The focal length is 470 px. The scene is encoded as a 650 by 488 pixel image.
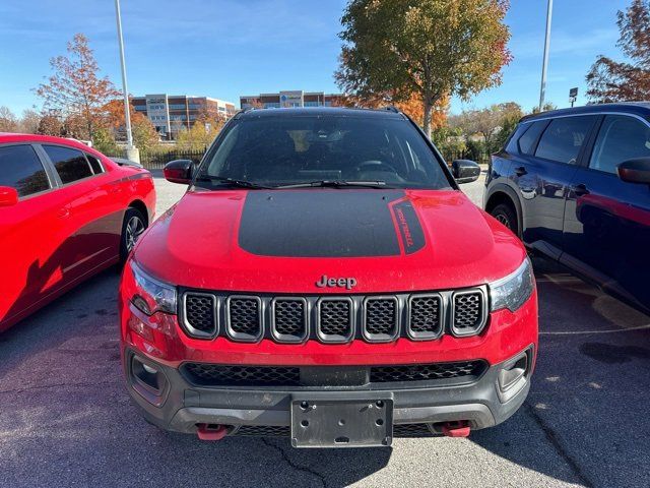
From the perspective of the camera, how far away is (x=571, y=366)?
337cm

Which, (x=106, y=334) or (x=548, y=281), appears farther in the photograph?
(x=548, y=281)

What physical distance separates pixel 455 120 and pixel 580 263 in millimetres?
43130

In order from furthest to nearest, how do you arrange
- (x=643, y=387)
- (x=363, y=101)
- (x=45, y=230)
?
(x=363, y=101) > (x=45, y=230) > (x=643, y=387)

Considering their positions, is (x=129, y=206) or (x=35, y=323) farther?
(x=129, y=206)

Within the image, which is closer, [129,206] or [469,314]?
[469,314]

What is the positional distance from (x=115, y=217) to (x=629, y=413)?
192 inches

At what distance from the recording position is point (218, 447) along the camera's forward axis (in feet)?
8.13

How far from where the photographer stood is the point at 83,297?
4.81 metres

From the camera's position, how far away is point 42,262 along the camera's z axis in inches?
149

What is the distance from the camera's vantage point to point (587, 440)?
2.55 metres

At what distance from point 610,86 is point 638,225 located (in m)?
16.9

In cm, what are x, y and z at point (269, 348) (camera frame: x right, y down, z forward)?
(-22, 41, 184)

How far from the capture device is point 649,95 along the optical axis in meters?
15.8

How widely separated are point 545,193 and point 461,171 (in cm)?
134

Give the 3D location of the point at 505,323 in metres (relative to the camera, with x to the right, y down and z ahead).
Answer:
(0.75, 0.33, 1.96)

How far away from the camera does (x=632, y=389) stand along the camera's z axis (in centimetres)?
307

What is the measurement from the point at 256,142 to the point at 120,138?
34880 millimetres

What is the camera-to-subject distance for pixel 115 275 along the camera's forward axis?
18.5ft

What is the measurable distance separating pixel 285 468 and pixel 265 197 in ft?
4.66

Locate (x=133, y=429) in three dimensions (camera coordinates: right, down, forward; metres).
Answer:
(-1.07, 1.03, 2.62)

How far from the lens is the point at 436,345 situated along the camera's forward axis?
73.6 inches

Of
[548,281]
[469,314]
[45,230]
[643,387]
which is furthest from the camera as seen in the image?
[548,281]
